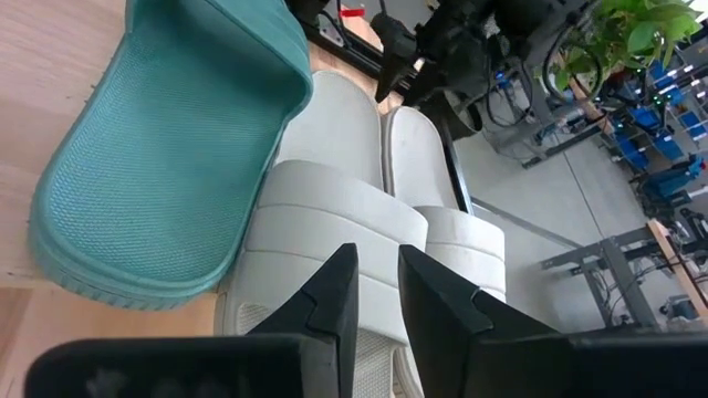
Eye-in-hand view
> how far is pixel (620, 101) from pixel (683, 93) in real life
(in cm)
146.1 cm
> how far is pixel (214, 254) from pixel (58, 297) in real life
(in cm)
18.5 cm
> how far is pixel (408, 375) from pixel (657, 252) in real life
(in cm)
353.3 cm
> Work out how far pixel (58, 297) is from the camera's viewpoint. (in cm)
25.6 cm
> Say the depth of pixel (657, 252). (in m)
2.804 m
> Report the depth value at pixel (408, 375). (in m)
0.203 m
